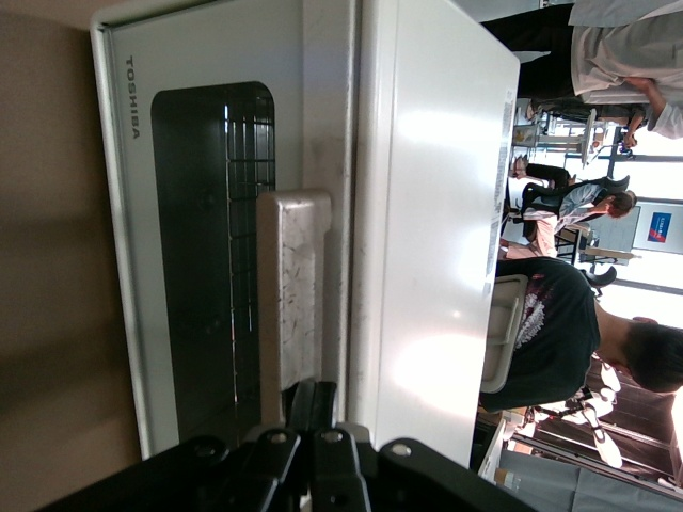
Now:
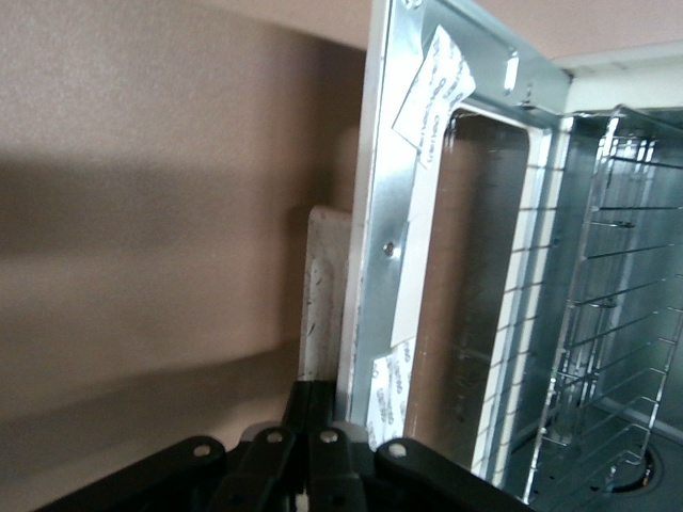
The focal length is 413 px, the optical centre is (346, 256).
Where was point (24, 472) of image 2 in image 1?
out of view
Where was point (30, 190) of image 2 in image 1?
out of view
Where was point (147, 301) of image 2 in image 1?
out of view
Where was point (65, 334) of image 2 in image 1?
out of view
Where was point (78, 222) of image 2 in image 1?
out of view
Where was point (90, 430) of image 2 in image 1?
out of view
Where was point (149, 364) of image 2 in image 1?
out of view
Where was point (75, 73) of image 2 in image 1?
out of view
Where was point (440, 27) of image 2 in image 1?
out of view
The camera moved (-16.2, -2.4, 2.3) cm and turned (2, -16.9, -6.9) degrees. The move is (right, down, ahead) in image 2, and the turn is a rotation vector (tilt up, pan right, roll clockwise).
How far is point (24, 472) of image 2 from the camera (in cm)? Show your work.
Same point in image 1: out of view, so can't triangulate
Depth ≈ 13.7 cm
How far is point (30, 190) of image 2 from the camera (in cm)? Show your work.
Same point in image 1: out of view, so can't triangulate
Depth ≈ 12.1 cm
